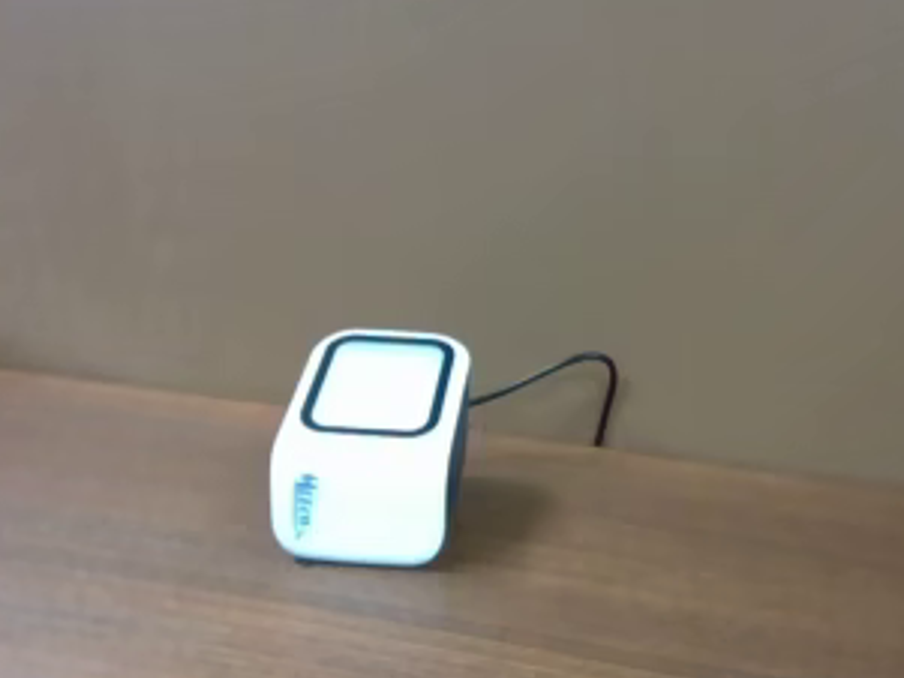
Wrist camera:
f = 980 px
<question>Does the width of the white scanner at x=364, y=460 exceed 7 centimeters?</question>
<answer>Yes</answer>
